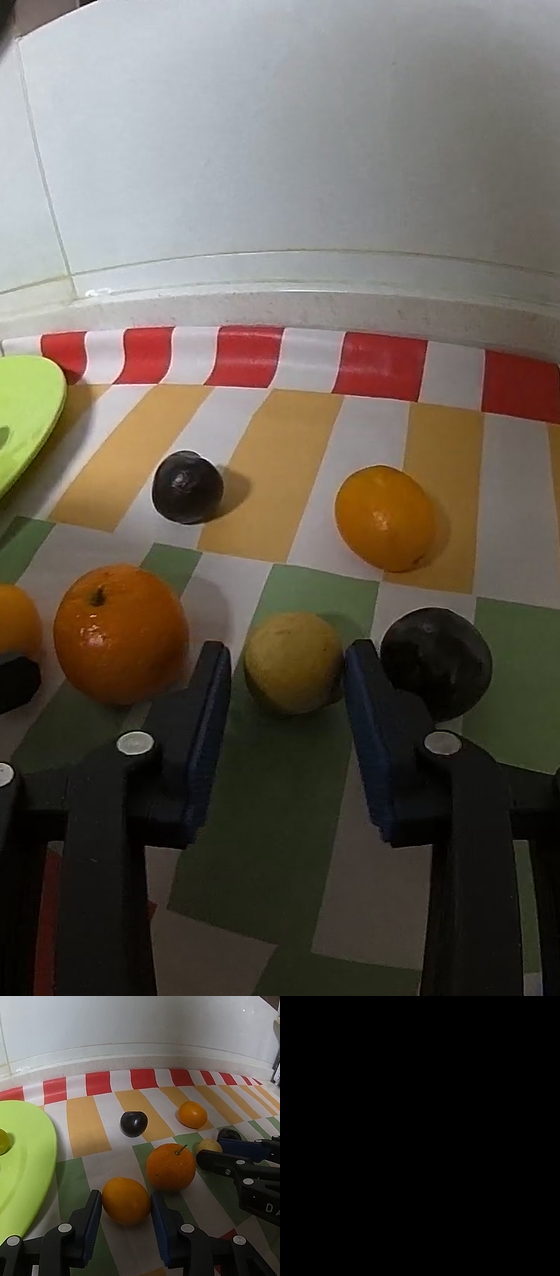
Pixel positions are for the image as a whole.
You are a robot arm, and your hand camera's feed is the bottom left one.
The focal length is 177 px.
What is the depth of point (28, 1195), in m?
0.116
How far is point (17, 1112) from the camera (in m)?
0.182
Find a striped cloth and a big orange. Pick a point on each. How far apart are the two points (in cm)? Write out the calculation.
Striped cloth: at (84, 1128), depth ≈ 19.2 cm
Big orange: at (170, 1166), depth ≈ 12.5 cm
Gap across the image ≈ 8.6 cm
Depth gap = 19.2 − 12.5 = 6.7 cm
Total distance = √(gap across the image² + depth gap²) = √(8.6² + 6.7²) = 10.9 cm
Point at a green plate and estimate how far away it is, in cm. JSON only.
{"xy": [18, 1115], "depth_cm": 18.0}
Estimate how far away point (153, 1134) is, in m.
0.192
